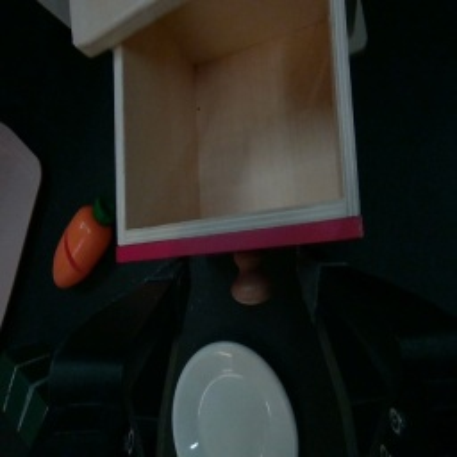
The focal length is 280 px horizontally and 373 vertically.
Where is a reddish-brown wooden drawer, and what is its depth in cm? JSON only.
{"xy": [232, 134], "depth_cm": 20.1}
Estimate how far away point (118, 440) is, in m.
0.066
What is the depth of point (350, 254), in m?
0.174
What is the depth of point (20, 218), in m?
0.284
